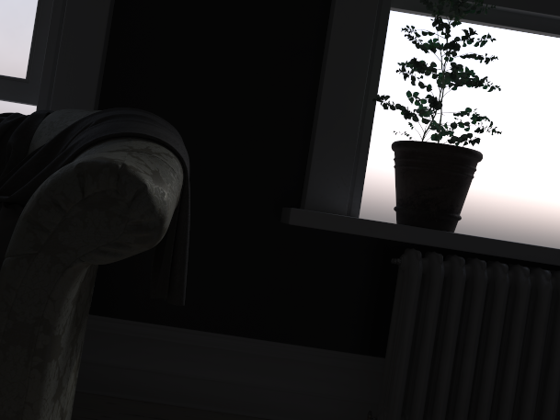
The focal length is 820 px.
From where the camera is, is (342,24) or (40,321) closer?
(40,321)

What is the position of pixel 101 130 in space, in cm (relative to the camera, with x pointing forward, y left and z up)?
(226, 50, 22)

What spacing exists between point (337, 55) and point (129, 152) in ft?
5.33

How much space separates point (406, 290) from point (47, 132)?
1.53 m

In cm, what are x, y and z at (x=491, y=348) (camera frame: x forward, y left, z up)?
(328, -83, -54)

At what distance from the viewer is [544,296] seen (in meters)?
3.30

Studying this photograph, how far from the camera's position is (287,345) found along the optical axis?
11.7 ft

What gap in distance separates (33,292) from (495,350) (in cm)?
205

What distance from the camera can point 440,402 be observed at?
3.25 meters

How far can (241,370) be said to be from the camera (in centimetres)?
353

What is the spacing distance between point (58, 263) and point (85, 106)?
164cm

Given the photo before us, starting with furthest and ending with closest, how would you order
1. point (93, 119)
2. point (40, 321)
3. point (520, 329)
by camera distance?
1. point (520, 329)
2. point (93, 119)
3. point (40, 321)

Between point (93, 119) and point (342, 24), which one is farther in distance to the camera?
point (342, 24)

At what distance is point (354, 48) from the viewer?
345 cm

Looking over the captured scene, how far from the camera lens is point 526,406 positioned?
3297 mm

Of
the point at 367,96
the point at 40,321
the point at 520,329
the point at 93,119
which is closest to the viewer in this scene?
the point at 40,321

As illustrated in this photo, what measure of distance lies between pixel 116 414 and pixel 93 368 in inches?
12.6

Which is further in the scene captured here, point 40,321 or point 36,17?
point 36,17

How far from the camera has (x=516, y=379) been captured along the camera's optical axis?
3286 mm

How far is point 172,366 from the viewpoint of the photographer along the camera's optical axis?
138 inches

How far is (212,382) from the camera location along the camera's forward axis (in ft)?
11.5

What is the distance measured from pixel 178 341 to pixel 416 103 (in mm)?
1450

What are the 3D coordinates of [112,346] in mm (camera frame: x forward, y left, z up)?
(3469, 718, -584)
